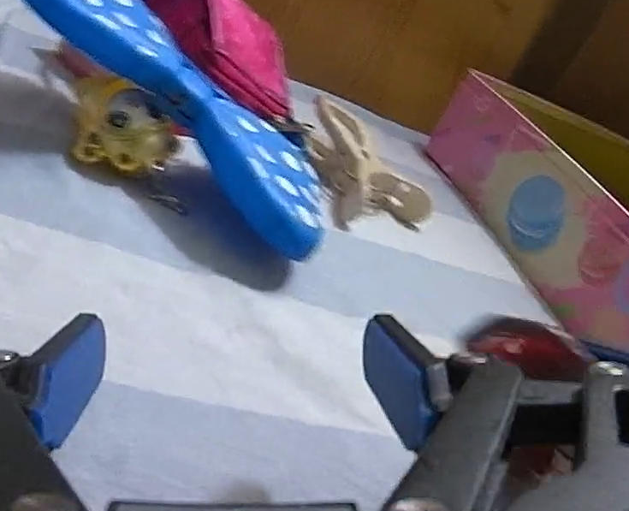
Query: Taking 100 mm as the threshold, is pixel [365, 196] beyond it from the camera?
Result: yes
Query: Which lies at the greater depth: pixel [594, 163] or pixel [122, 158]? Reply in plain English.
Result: The more distant is pixel [594, 163].
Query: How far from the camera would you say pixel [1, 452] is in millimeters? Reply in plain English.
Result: About 71 mm.
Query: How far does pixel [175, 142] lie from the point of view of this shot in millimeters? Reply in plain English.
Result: Pixel [175, 142] sits about 273 mm away.
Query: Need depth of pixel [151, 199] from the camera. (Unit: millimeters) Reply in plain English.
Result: Looks like 270 mm.
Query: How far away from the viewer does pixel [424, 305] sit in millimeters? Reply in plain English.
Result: Around 307 mm.
